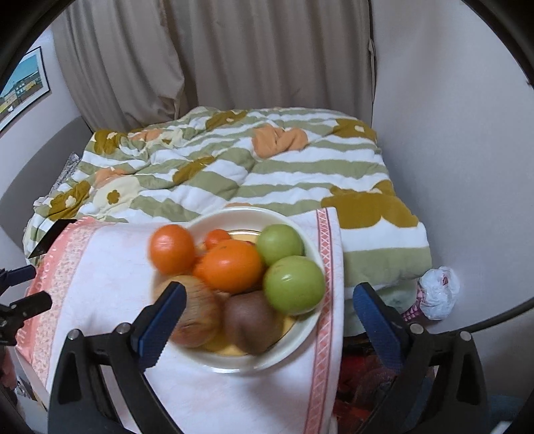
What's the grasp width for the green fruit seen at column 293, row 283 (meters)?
approximately 0.053 meters
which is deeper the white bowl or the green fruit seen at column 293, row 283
the white bowl
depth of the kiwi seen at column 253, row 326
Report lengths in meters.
approximately 0.166 meters
